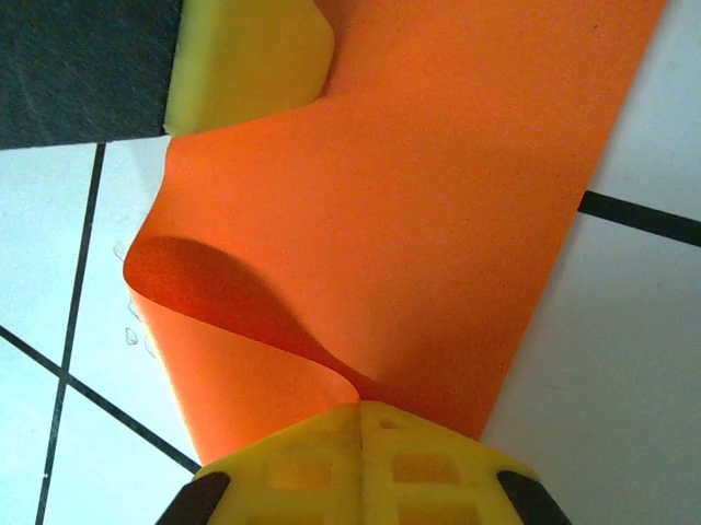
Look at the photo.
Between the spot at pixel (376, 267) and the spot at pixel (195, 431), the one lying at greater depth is the spot at pixel (195, 431).
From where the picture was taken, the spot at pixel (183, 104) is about 6.7 cm away.
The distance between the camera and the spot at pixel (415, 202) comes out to 9.0 cm.
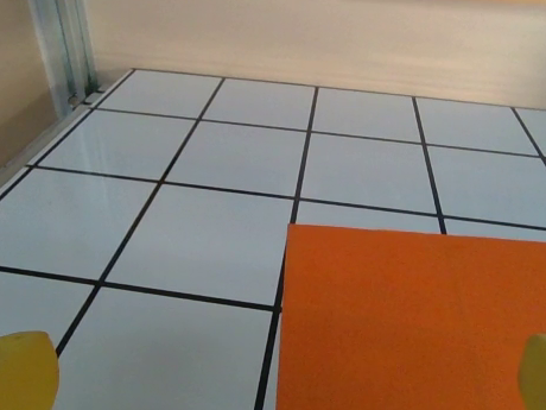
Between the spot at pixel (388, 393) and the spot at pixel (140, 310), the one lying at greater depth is the spot at pixel (140, 310).
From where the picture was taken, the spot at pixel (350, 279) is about 27.2 cm away.
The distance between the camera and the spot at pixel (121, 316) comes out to 24.7 cm.
